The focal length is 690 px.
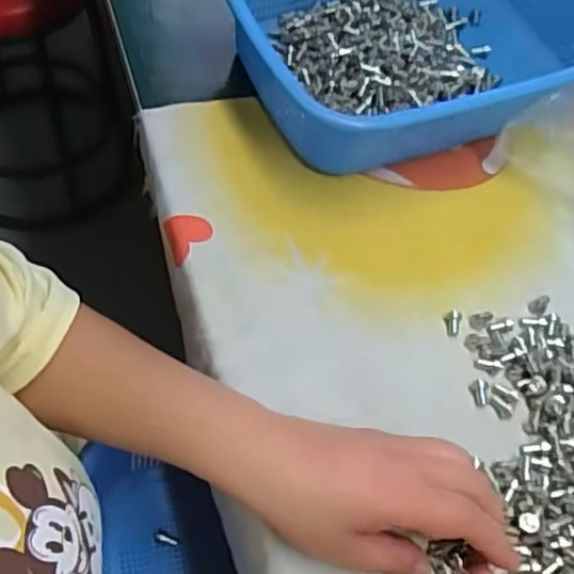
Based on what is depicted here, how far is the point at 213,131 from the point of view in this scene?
0.526 metres

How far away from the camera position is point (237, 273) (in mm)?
456

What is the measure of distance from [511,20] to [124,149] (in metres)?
0.924

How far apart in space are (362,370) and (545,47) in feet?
1.281

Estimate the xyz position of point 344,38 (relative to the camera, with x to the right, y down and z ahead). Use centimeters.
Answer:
(4.5, -19.8, 56.8)

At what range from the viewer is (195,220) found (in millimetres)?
477

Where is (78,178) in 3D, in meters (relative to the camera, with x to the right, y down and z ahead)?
(-0.430, -0.223, 1.402)

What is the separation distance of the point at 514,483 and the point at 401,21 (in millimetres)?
383

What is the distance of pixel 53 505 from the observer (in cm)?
31.4

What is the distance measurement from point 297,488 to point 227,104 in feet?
1.050

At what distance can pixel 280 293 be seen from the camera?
1.482 ft

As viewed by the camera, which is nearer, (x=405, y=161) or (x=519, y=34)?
(x=405, y=161)

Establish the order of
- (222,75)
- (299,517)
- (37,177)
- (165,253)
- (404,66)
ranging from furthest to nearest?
(37,177), (222,75), (404,66), (165,253), (299,517)

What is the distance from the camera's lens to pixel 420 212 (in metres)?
0.511

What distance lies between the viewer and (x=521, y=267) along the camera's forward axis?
49.3 cm

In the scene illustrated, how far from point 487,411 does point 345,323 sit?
10.0 cm

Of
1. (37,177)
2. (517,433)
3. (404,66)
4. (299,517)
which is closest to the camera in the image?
(299,517)

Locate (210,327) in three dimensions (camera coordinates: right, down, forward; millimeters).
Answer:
(-49, 26, 437)

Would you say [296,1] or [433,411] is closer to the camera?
[433,411]

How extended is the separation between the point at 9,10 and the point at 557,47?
2.525 ft

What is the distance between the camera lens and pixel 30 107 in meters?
1.512

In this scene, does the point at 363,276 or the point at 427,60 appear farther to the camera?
the point at 427,60

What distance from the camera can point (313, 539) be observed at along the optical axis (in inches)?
13.56
